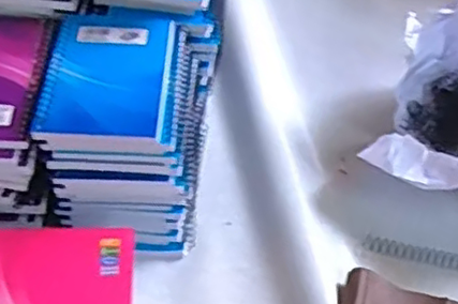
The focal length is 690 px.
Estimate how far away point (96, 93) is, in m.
0.485
